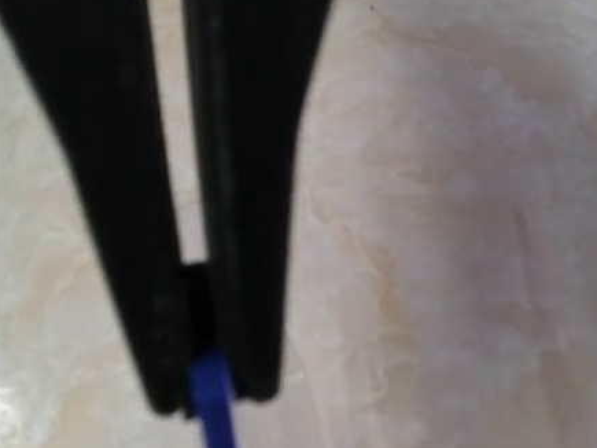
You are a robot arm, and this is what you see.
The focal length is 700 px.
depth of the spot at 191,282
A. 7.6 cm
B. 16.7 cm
A
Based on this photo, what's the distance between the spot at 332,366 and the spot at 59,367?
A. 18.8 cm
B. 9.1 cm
B
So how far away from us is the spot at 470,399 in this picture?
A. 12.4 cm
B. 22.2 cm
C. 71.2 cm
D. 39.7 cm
B
